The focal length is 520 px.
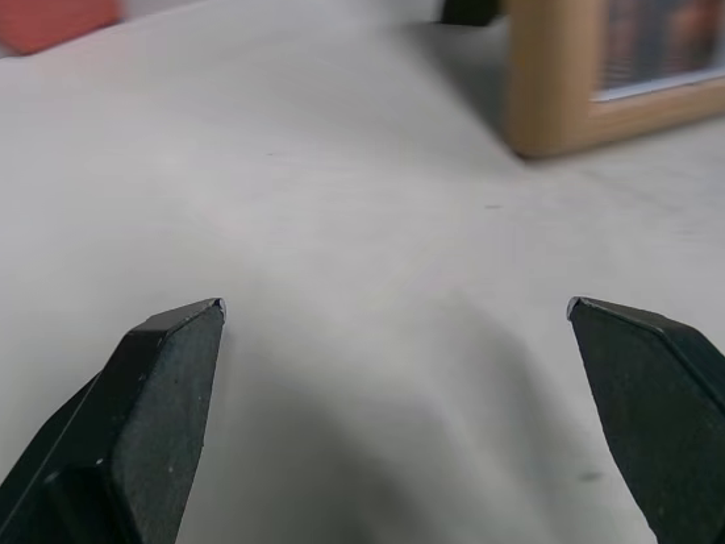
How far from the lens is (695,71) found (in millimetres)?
191

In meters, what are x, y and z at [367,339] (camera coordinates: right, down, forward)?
(0.001, 0.017, 0.132)

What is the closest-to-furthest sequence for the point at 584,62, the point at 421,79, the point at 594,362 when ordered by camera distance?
the point at 594,362
the point at 584,62
the point at 421,79

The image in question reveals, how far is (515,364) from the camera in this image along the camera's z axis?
0.421 ft

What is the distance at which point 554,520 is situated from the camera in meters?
0.102

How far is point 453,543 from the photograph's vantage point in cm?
10.0

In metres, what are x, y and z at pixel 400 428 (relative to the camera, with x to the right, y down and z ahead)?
(0.009, 0.035, 0.116)

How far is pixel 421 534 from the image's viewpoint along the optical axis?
10.1cm

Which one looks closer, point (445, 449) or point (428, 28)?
point (445, 449)

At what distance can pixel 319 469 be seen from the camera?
4.23 inches

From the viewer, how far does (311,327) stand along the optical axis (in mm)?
133

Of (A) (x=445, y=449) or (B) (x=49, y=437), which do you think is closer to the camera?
(B) (x=49, y=437)

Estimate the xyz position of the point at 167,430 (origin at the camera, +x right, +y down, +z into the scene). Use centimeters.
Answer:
(-2.8, 2.3, 7.3)

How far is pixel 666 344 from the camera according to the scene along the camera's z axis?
0.074m

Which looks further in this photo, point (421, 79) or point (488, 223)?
point (421, 79)

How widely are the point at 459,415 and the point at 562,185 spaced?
0.103 meters

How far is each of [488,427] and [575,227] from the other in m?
0.082

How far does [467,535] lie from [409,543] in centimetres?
1.2

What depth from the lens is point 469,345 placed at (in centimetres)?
13.2

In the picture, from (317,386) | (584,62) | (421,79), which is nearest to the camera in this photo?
(317,386)

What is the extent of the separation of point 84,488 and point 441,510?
2.79 inches

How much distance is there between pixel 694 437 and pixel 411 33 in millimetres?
231
